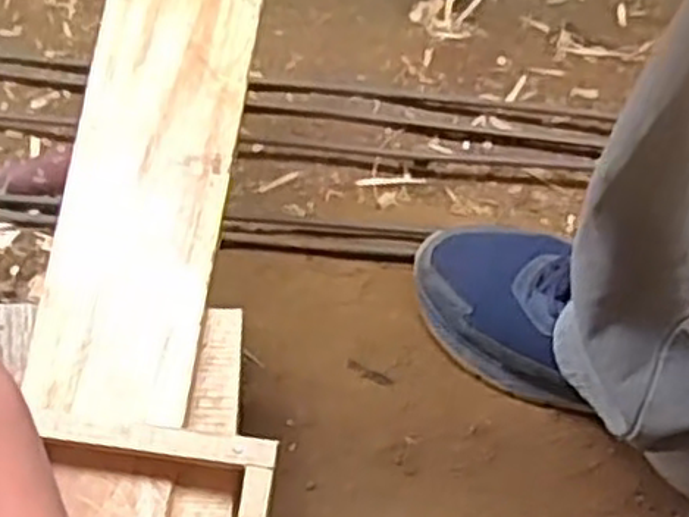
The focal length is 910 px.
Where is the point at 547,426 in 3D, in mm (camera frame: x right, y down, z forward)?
(138, 116, 625)

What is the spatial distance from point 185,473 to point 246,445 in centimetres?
4.9

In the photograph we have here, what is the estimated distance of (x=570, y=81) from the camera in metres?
0.801

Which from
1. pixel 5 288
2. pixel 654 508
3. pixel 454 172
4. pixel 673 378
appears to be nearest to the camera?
pixel 673 378

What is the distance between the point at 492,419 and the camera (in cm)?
62.9

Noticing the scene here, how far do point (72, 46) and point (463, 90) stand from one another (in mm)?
336

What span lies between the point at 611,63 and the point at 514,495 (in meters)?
0.394

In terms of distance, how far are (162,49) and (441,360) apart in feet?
0.918

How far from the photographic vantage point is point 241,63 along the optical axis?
58.6 centimetres

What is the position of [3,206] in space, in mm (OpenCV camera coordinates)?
(-264, -39, 703)

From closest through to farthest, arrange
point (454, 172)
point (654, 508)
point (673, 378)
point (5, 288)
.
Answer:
1. point (673, 378)
2. point (654, 508)
3. point (5, 288)
4. point (454, 172)

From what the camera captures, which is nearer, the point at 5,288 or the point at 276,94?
the point at 5,288

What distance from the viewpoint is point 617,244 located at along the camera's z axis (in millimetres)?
465

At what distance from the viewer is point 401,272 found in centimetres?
69.2

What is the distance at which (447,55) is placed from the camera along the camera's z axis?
80.5 centimetres

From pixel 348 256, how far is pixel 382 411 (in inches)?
5.13

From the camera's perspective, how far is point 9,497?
312 millimetres

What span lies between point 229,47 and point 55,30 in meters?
0.307

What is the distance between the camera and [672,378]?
50.6 cm

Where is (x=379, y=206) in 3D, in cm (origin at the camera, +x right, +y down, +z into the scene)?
(2.6, -3.8, 73.6)

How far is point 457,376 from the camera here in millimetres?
647

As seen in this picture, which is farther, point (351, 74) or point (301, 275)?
point (351, 74)

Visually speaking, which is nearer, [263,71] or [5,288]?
[5,288]
